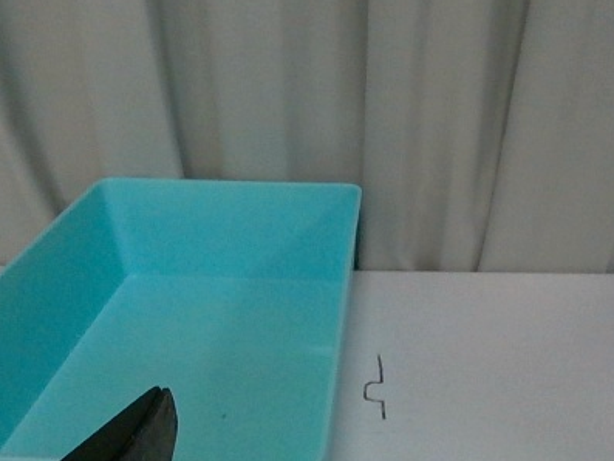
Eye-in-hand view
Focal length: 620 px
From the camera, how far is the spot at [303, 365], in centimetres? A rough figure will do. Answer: 49
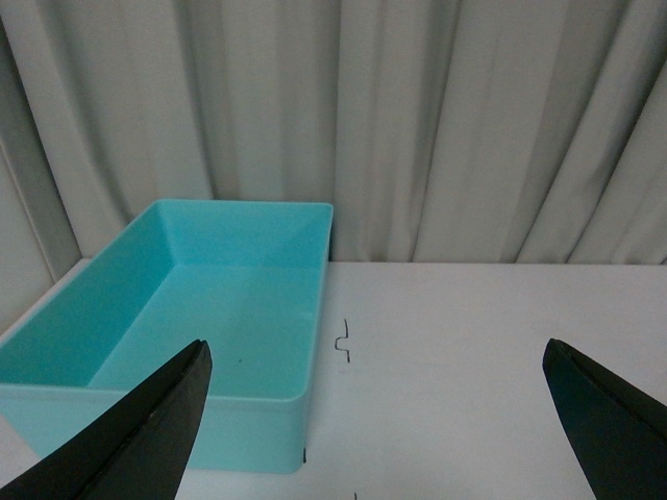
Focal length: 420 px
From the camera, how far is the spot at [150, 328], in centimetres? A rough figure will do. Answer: 49
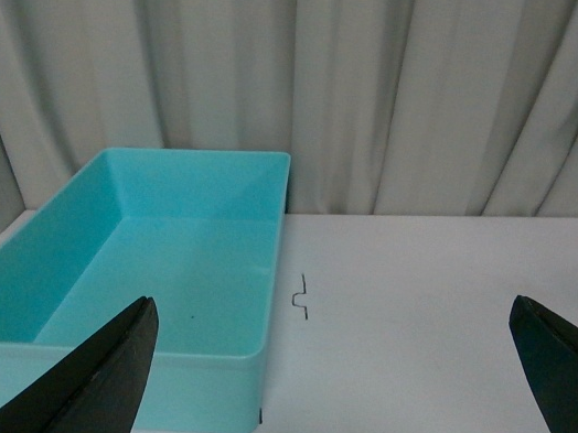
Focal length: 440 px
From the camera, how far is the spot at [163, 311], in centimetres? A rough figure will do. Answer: 46
